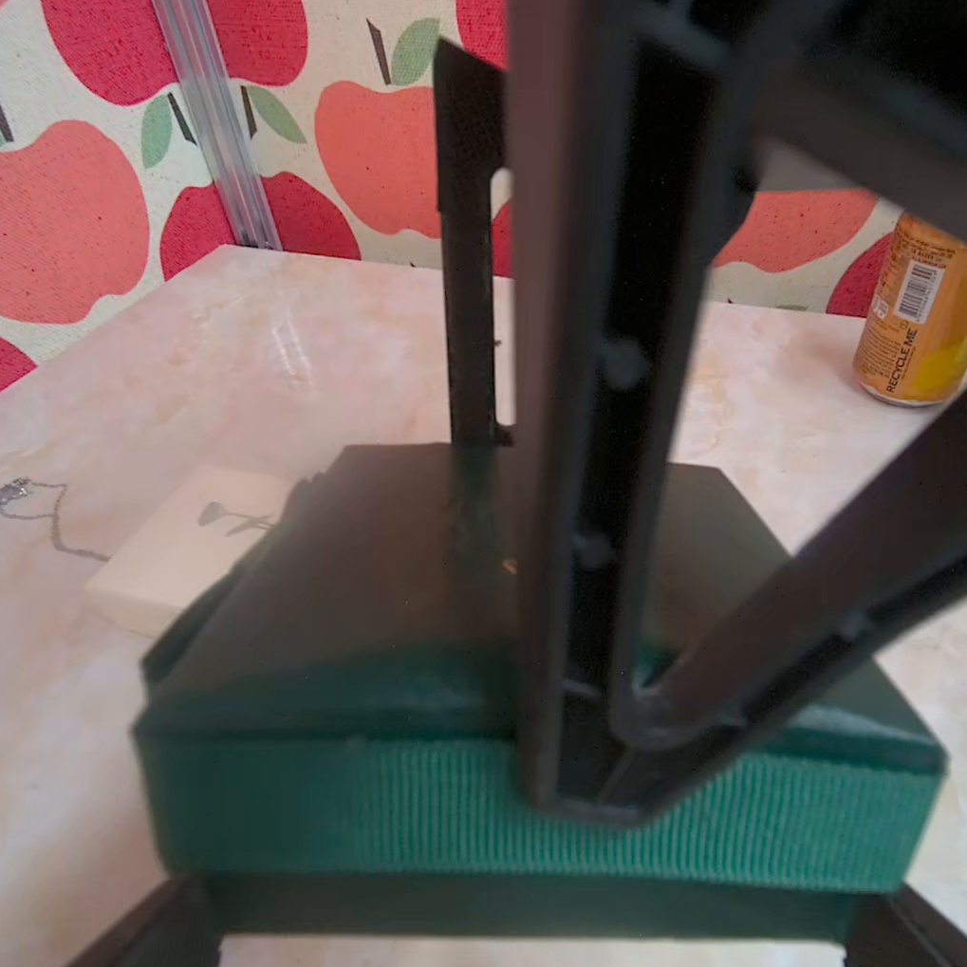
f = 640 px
(1) Fingertips to the flat white box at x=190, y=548, what's the distance? Say it as you would aloud.
Solution: two hundred seventy-eight millimetres
